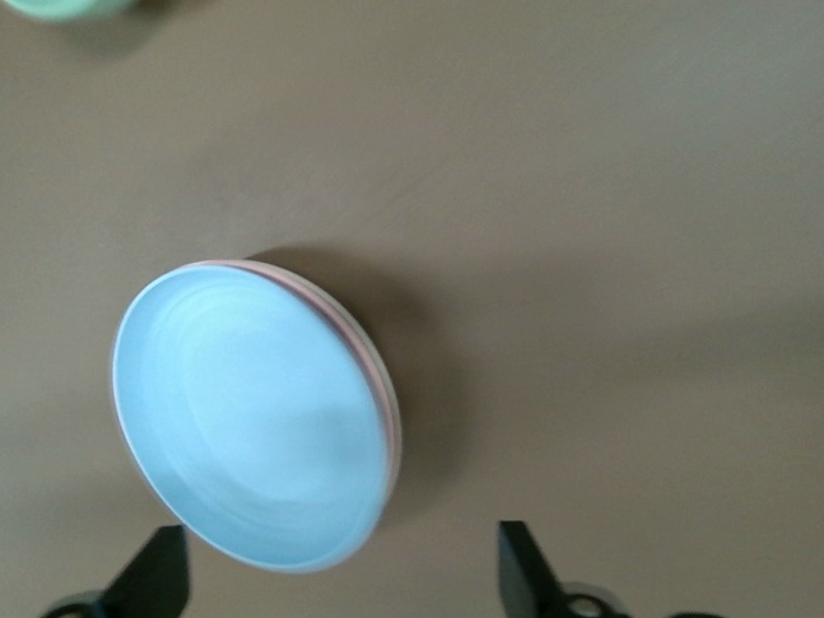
Left/right offset of the blue plate at x=256, y=406 with respect to the end effector?
Answer: left 6.3 cm
Along the gripper's pointing direction, how far is the fingertip plane from the blue plate at x=256, y=406?
Answer: approx. 16.8 cm
